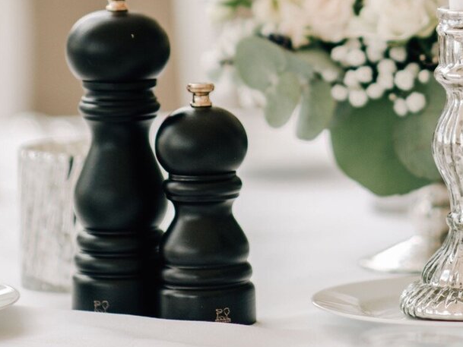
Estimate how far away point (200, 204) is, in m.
1.783
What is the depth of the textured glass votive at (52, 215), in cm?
188.5
